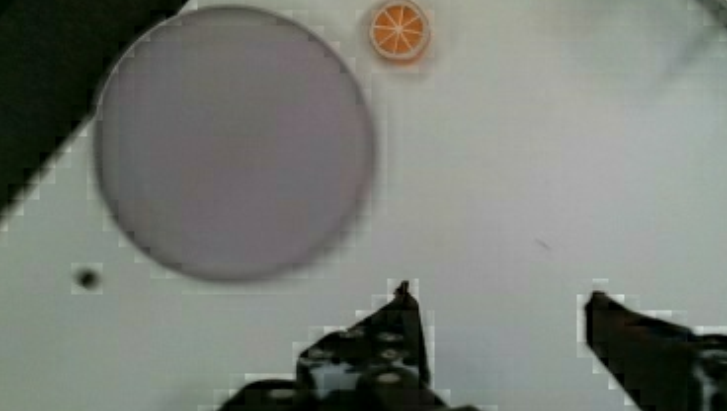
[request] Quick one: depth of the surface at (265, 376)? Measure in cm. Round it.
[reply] Roughly 55 cm.
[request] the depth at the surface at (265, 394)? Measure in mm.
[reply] Roughly 103 mm.
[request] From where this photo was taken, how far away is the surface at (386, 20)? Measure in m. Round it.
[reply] Roughly 0.56 m.
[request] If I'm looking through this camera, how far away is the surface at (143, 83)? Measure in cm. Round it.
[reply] Roughly 54 cm.
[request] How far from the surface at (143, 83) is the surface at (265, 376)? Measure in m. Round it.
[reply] Roughly 0.28 m.
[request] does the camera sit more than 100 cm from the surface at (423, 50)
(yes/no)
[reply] No.
